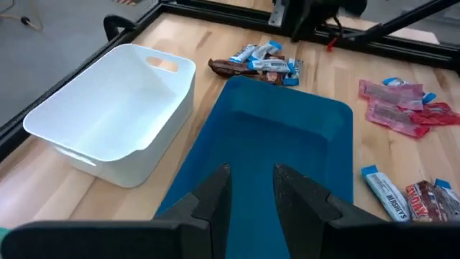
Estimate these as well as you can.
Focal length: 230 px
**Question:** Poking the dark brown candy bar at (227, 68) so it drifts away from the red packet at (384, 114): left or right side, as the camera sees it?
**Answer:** right

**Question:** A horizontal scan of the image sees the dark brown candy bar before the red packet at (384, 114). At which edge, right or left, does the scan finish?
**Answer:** right

